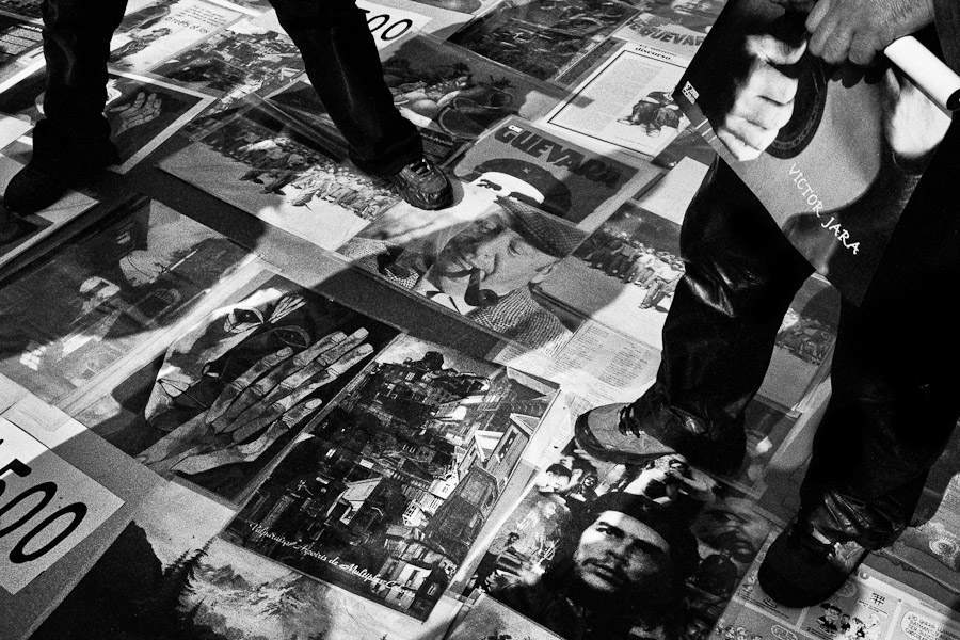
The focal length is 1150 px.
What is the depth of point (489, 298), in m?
2.116
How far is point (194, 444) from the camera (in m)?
1.874
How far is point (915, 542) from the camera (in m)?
1.791
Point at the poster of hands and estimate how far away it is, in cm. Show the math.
Pixel: (240, 385)
Endpoints: (125, 449), (364, 317)
Apparent span = sqrt((364 - 125)^2 + (449 - 317)^2) = 273 px
True span ≈ 46.6 cm
Depth = focal length * true span / apparent span = 1150 * 46.6 / 273 = 196.3 cm
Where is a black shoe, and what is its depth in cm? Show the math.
Pixel: (657, 434)
Endpoints: (576, 424), (745, 447)
Apparent span = sqrt((745 - 576)^2 + (447 - 424)^2) = 171 px
True span ≈ 26.9 cm
Depth = focal length * true span / apparent span = 1150 * 26.9 / 171 = 180.9 cm
